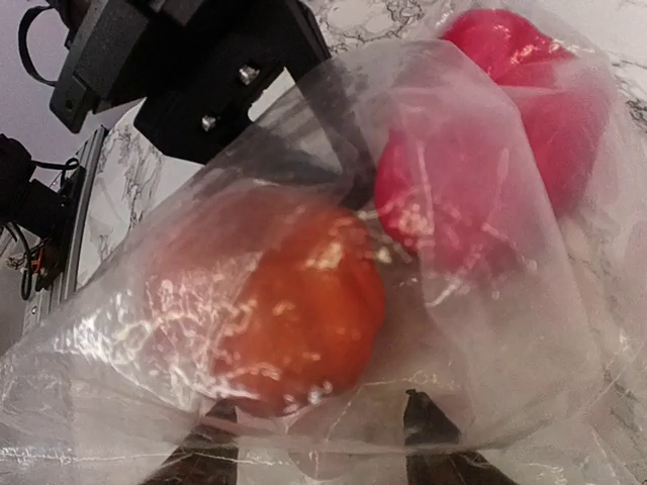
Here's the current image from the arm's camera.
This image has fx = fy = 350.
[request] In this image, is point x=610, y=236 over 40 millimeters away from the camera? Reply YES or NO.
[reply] YES
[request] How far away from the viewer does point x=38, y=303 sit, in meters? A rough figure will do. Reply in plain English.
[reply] The distance between the lens and point x=38, y=303 is 0.31 meters.
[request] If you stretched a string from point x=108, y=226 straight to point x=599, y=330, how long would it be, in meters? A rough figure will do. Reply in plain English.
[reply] A string stretched from point x=108, y=226 to point x=599, y=330 would measure 0.36 meters.
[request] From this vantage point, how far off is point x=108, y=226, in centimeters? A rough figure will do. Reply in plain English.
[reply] Point x=108, y=226 lies at roughly 29 centimeters from the camera.
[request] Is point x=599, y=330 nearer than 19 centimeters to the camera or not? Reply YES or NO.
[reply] YES
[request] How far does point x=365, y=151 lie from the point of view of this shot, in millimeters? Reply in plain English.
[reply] The z-distance from the camera to point x=365, y=151 is 127 millimeters.
